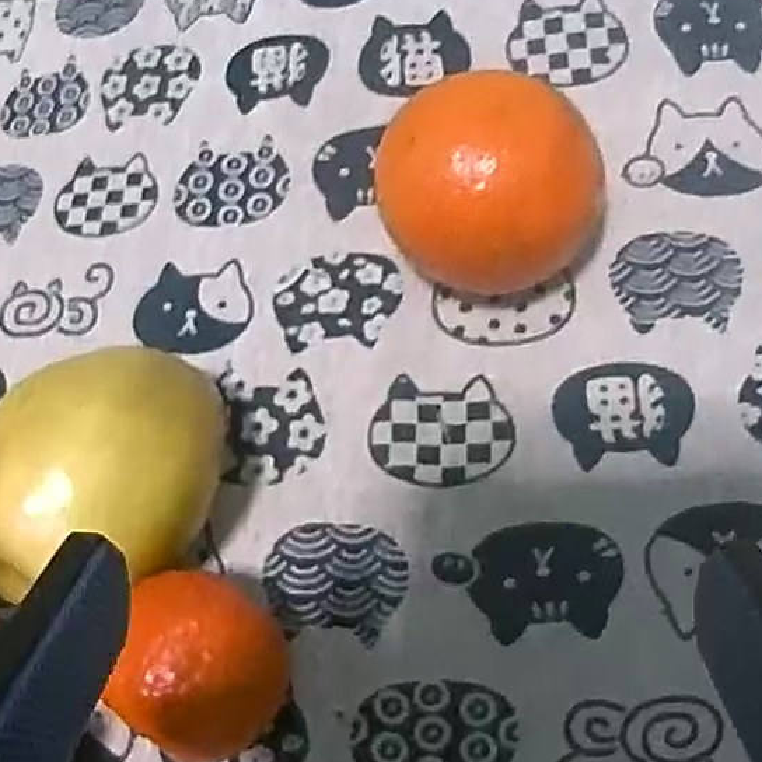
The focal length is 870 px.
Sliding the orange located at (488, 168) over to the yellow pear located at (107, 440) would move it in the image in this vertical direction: down.
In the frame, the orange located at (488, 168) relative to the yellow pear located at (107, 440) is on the right.
